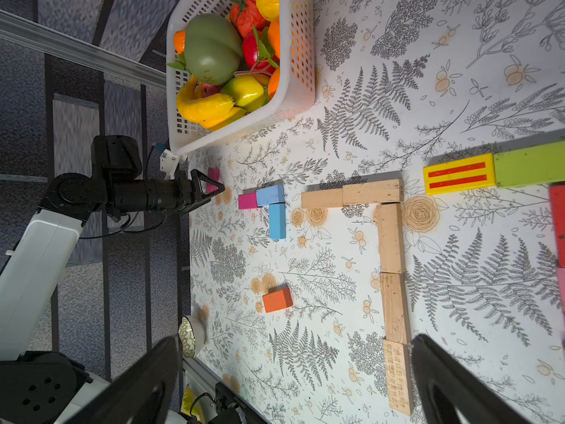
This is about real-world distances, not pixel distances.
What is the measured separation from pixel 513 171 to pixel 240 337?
0.524 m

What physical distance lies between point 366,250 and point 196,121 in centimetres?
35.3

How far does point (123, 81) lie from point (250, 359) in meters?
0.737

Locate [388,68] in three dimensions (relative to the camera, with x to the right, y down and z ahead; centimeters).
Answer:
(13.2, -16.6, 28.9)

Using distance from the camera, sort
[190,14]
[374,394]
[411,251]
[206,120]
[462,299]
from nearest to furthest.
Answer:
[462,299] < [411,251] < [374,394] < [206,120] < [190,14]

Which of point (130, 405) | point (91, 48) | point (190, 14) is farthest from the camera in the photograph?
point (91, 48)

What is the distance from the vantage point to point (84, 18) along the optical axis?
51.6 cm

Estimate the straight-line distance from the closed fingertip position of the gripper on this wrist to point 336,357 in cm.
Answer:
30.2

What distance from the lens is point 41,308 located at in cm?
33.5

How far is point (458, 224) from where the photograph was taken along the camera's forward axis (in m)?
0.239

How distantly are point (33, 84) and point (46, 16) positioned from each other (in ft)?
0.437

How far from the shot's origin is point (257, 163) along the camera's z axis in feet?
1.554

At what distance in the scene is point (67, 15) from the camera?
1.667 ft

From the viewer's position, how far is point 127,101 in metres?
0.670

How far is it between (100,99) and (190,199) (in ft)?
1.287

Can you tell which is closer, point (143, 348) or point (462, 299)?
point (462, 299)

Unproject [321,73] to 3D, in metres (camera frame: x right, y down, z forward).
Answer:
(0.061, -0.198, 0.362)

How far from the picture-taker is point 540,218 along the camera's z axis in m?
0.197

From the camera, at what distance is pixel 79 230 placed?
0.372 metres

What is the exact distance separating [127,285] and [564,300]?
805mm

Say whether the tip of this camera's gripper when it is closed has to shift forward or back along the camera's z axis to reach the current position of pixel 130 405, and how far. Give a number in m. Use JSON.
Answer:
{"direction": "back", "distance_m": 0.023}

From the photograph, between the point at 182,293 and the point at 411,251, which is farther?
the point at 182,293

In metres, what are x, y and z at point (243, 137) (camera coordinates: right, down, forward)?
(-0.081, -0.146, 0.506)

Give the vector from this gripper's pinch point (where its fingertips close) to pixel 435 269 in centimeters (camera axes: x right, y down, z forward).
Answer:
(16.4, 0.8, 15.9)

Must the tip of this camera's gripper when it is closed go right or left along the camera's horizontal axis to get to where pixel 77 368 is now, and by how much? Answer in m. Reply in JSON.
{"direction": "left", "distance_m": 0.290}

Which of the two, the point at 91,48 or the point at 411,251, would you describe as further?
the point at 91,48

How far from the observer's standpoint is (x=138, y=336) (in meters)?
0.669
